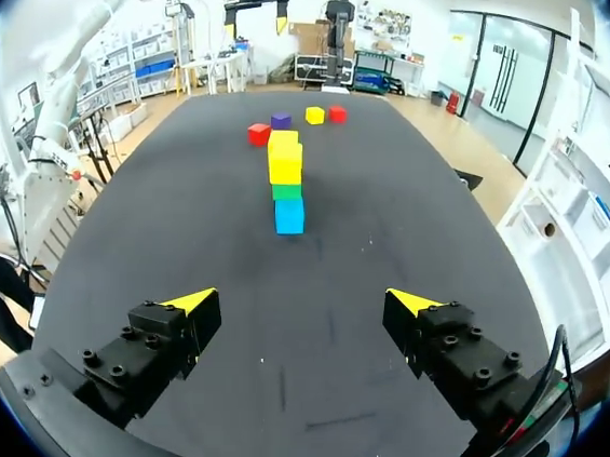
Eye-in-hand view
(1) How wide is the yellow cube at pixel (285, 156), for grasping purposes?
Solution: 30 mm
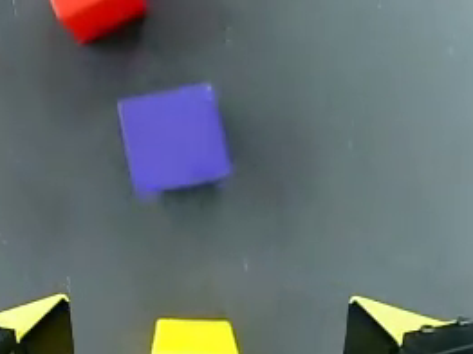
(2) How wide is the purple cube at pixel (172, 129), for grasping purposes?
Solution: 30 mm
